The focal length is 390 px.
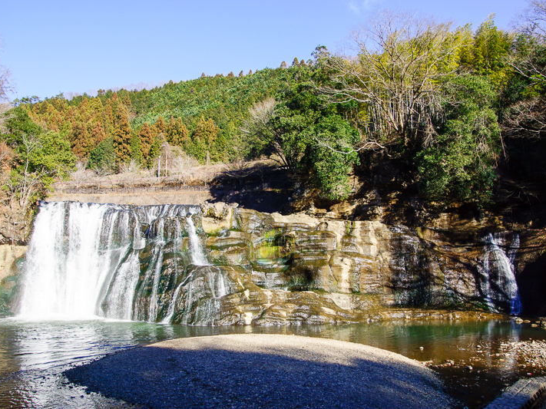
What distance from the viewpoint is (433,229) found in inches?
961

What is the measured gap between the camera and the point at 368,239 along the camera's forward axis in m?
22.9

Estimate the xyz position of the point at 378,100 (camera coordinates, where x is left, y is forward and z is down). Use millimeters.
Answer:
(-7957, 29164, -7840)

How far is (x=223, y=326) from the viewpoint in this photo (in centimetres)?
1759

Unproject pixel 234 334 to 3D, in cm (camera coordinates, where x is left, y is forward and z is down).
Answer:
(148, 1501, 505)

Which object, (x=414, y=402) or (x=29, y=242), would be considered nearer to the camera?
(x=414, y=402)

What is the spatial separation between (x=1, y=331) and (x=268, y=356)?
38.9 feet

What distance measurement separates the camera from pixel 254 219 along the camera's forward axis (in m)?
24.2

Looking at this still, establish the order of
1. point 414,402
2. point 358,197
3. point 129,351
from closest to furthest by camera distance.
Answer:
point 414,402
point 129,351
point 358,197

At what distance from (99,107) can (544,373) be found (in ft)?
277

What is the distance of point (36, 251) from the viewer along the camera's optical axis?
23381mm

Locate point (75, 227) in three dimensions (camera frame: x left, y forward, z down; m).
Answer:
(12.45, 24.45, 1.45)

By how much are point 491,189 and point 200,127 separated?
49983mm

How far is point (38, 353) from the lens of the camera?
12.3 metres

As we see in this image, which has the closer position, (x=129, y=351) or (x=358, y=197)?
(x=129, y=351)

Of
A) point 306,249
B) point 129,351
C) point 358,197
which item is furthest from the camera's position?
point 358,197

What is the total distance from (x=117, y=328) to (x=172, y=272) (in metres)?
4.02

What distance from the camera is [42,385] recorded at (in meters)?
9.29

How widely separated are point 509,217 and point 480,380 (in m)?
16.2

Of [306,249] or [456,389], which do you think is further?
[306,249]

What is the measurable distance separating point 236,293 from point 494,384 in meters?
11.8

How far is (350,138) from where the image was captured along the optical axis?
28.1 m

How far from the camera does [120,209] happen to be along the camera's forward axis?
26.4 m
